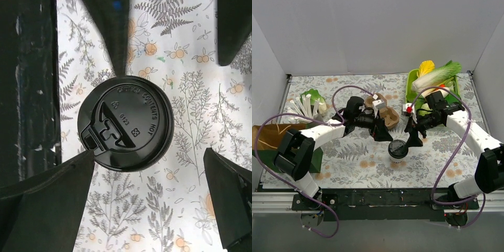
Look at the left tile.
[INFO] gripper lateral delta to the lid at pixel <125, 124>: 20 mm to the left.
[INFO] remaining stroke from the fingertips to the lid at pixel <125, 124>: 35 mm.
